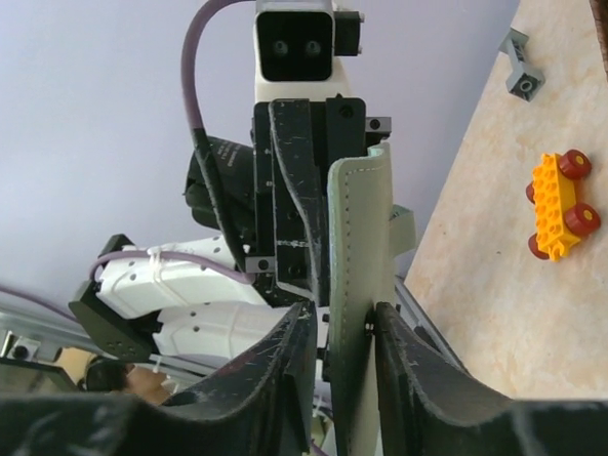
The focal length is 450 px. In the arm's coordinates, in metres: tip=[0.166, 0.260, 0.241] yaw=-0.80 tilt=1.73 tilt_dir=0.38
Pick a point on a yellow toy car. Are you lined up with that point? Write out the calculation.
Yellow toy car: at (558, 205)
Where the gripper would land if lowered vertically: right of the image
Error right in the image ≈ 0.028 m (measured in the arm's xy plane; from this camera angle, the point appears left of the landing spot)
Error up in the image ≈ 0.243 m
Image right, in the arm's axes = (cos(yaw), sin(yaw)) = (cos(-0.80), sin(-0.80)) = (0.697, -0.717)
Image up, in the arm's axes = (-sin(yaw), cos(yaw)) = (0.717, 0.697)
Move = error right × image right + error up × image up = 0.028 × (0.697, -0.717) + 0.243 × (0.717, 0.697) = (0.194, 0.149) m
Goal = tip + move = (0.166, 0.260) + (0.194, 0.149) = (0.360, 0.409) m
Length of the move = √(0.194² + 0.149²) = 0.245 m
Lined up (within 0.02 m)? 0.245 ≥ 0.02, so no
